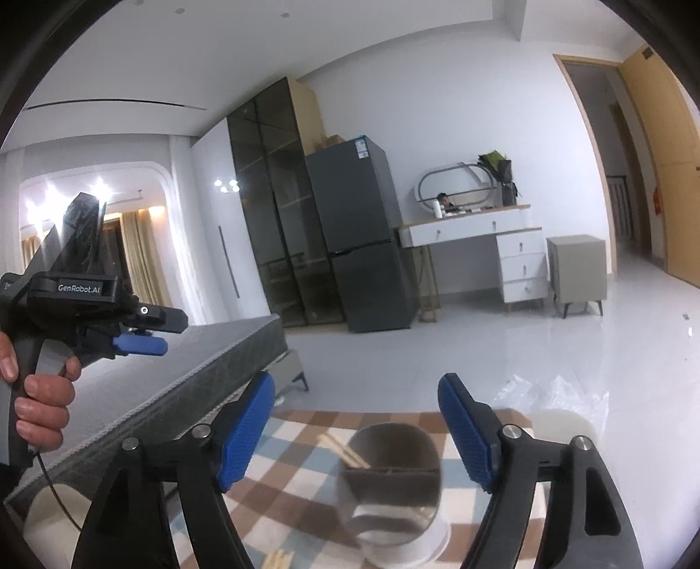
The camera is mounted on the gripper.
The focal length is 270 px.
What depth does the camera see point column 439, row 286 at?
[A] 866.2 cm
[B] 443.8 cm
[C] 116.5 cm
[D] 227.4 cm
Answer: [D] 227.4 cm
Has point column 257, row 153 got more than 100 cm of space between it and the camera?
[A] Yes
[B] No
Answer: [A] Yes
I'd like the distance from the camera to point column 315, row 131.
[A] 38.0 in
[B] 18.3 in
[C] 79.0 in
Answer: [C] 79.0 in
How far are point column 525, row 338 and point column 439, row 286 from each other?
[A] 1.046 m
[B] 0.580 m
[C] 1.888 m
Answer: [A] 1.046 m
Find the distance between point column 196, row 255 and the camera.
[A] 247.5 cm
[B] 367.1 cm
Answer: [A] 247.5 cm
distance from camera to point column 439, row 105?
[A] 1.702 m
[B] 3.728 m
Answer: [A] 1.702 m
